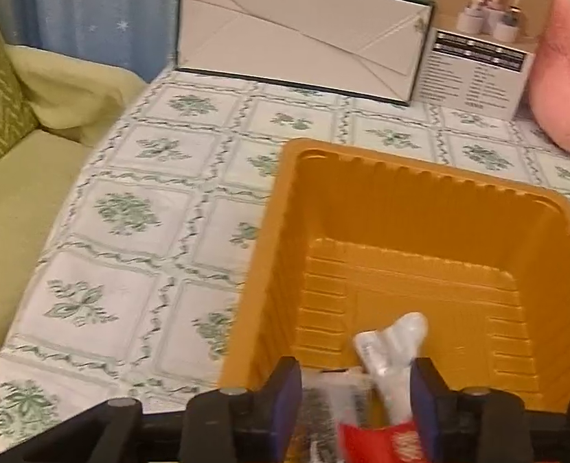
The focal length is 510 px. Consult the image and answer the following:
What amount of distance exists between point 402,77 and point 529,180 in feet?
0.596

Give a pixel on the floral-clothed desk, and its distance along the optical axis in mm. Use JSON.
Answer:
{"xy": [145, 216], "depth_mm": 374}

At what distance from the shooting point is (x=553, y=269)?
0.320 meters

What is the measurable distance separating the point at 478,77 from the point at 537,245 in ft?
0.930

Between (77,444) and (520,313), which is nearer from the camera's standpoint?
(77,444)

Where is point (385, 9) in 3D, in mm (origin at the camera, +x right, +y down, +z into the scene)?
(100, -235, 498)

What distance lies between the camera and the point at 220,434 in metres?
0.083

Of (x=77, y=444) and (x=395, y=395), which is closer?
(x=77, y=444)

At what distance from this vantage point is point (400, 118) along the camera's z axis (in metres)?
0.538

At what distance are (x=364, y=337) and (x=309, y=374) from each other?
0.047 m

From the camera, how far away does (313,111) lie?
1.720 ft

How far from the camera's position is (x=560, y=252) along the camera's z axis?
32.0 cm

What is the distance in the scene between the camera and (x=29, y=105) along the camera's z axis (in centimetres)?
105.0

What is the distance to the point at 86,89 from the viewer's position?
996 mm

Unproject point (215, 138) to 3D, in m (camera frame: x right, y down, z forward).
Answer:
(-0.065, -0.085, 0.462)

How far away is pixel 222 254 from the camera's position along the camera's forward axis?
0.355 metres

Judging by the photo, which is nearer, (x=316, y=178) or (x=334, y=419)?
(x=334, y=419)

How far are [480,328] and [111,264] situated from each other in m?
0.254
